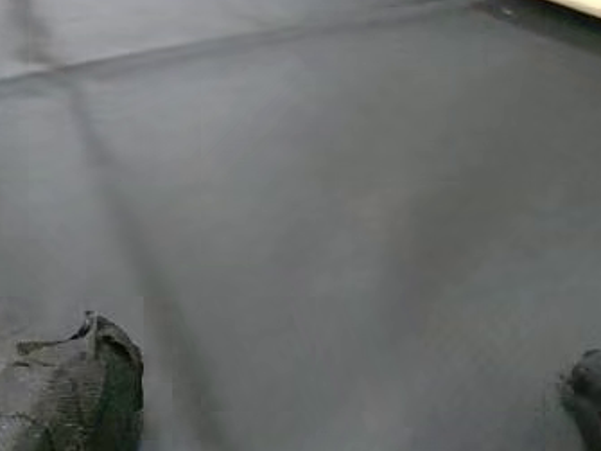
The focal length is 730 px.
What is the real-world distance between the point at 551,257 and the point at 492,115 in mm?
60

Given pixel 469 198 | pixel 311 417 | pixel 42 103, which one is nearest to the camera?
pixel 311 417

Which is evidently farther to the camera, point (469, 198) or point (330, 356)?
point (469, 198)

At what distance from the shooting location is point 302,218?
16.2cm

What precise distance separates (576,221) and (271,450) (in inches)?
3.53

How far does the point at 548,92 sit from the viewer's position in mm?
209

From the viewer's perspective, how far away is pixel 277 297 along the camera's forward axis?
0.463 ft

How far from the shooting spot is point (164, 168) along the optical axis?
0.591ft

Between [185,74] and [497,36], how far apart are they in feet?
0.330

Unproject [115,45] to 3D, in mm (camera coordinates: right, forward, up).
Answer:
(-58, 233, 56)

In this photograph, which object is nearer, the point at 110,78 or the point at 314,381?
the point at 314,381

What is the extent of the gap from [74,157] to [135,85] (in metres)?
0.039

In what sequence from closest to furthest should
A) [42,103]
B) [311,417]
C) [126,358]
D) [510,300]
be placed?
[126,358] < [311,417] < [510,300] < [42,103]

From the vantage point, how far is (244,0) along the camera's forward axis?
25.9cm

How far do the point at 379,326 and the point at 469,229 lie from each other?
0.122 ft

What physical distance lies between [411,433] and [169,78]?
140 millimetres

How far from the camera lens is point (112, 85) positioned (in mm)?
213

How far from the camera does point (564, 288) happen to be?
0.143 meters

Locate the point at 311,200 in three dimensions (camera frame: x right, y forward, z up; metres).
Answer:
(0.002, 0.168, 0.006)

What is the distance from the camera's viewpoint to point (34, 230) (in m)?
0.158

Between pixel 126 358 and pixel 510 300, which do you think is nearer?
pixel 126 358

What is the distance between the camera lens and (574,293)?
0.466 feet

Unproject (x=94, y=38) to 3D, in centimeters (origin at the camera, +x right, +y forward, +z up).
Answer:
(-6.5, 23.7, 5.9)
